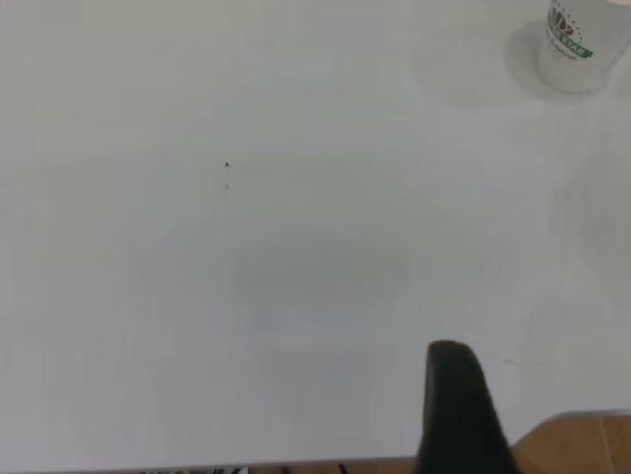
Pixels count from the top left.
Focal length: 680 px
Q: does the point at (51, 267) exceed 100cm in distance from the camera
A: no
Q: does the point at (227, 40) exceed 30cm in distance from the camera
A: yes
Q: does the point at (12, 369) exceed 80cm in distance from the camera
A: no
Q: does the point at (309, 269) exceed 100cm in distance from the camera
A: no
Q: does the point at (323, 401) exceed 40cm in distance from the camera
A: yes
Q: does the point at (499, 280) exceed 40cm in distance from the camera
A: yes
